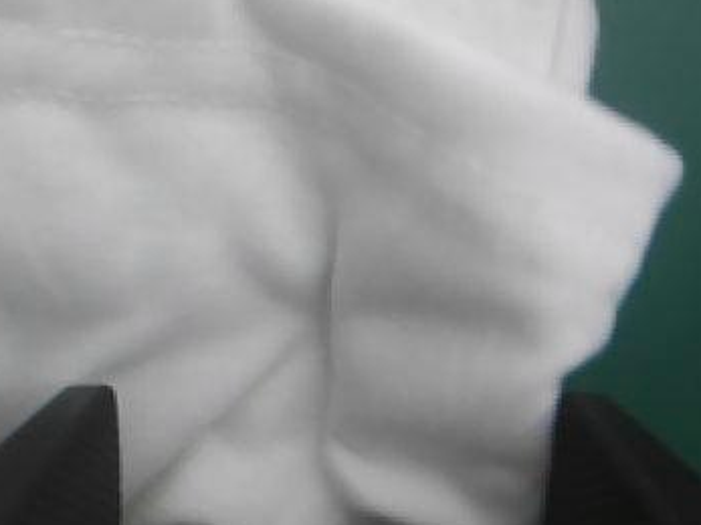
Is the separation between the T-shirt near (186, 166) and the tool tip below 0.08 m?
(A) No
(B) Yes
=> (B) Yes
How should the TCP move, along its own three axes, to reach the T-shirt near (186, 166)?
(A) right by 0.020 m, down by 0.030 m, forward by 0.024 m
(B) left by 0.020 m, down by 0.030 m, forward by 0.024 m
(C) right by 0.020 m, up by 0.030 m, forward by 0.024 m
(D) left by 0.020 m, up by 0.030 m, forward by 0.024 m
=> (D) left by 0.020 m, up by 0.030 m, forward by 0.024 m
